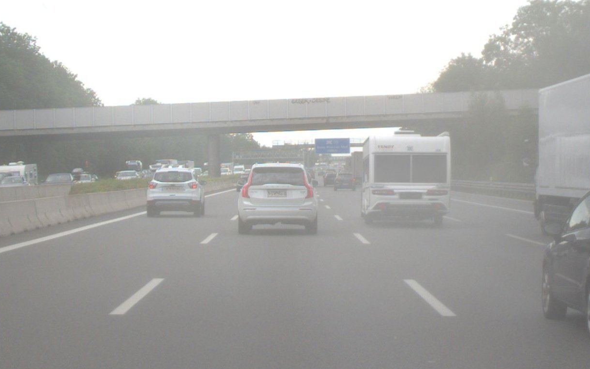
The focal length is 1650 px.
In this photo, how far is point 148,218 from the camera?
56521 mm

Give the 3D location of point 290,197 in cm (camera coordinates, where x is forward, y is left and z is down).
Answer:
(3831, 10, 29)

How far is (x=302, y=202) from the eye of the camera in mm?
38365

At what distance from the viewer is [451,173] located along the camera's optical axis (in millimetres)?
44576

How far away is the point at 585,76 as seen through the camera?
1264 inches

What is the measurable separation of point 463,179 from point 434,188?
81 cm

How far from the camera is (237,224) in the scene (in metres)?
38.5

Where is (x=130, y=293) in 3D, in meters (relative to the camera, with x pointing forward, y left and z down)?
(21.34, 2.12, 1.40)

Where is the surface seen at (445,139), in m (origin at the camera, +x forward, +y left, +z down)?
(44.73, -4.06, -1.20)

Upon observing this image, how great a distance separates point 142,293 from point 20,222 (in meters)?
18.6

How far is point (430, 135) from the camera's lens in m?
45.8

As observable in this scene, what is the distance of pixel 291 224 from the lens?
38.4 meters

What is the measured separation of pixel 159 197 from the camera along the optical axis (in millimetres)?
54002

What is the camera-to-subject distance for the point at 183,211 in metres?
54.2
